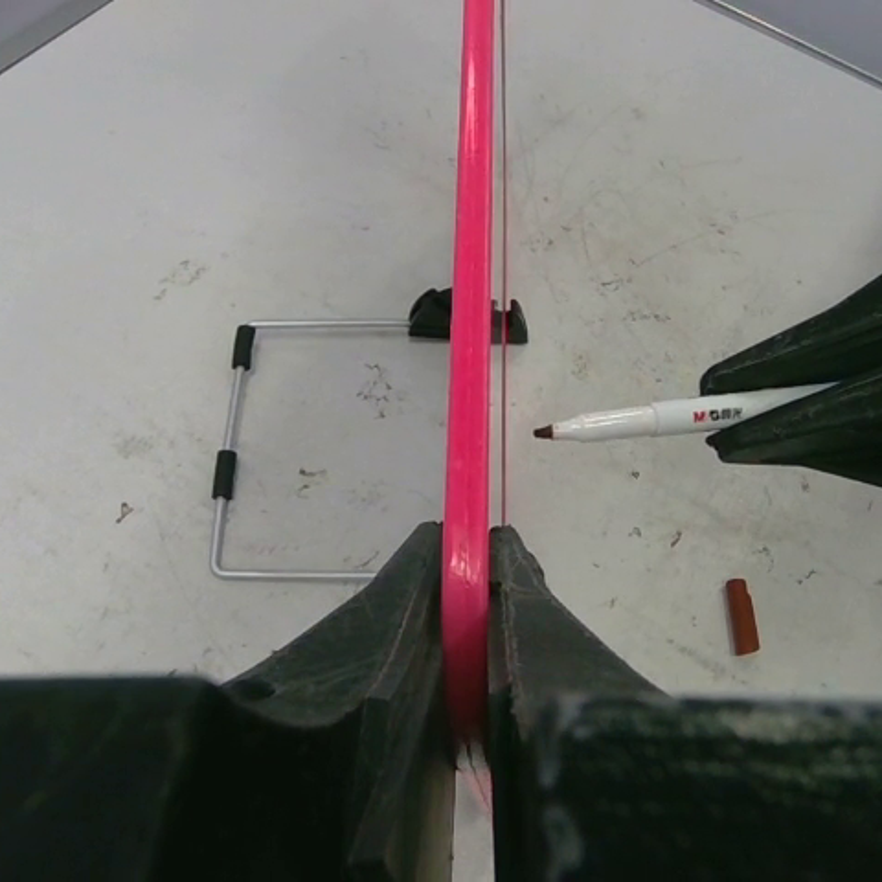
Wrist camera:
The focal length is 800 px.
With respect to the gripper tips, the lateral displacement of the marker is 0.057 m right.
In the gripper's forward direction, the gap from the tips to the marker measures 0.062 m.
